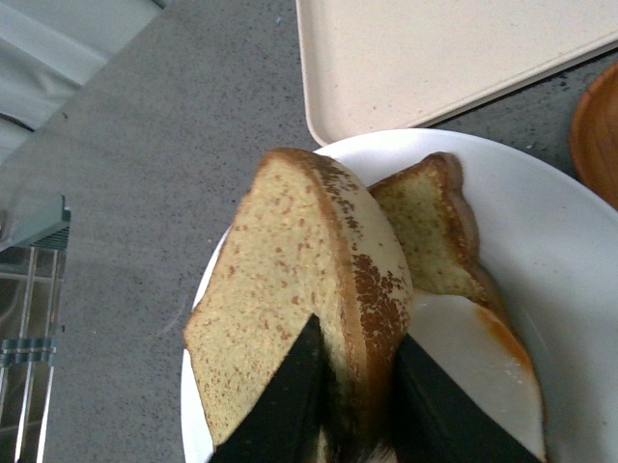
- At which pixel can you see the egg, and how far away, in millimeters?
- (473,358), 111 mm
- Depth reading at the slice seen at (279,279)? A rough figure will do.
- Along the camera's viewing axis, the slice seen at (279,279) is 120 mm out.
